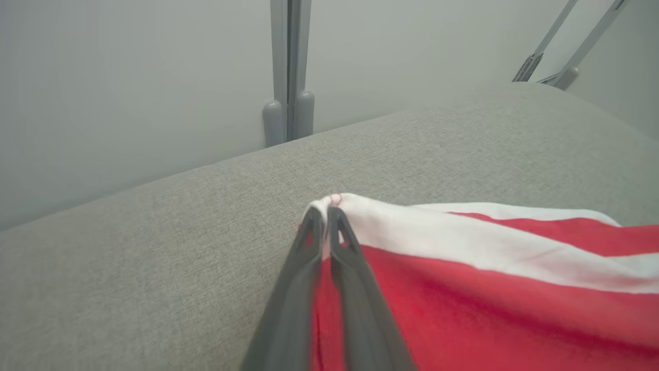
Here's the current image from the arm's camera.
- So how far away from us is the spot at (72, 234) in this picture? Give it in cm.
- The camera is separated from the spot at (72, 234) by 14.4 centimetres.
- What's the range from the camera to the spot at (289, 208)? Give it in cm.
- The spot at (289, 208) has a depth from the camera of 17.1 centimetres.
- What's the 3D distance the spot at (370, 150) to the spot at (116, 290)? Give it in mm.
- Measured in 3D, the distance from the spot at (370, 150) to the spot at (116, 290) is 200 millimetres.
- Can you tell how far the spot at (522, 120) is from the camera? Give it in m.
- In this image, the depth of the spot at (522, 120) is roughly 0.311 metres.
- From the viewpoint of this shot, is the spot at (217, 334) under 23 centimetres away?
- Yes.
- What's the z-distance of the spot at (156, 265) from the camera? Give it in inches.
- Along the camera's viewing axis, the spot at (156, 265) is 5.3 inches out.
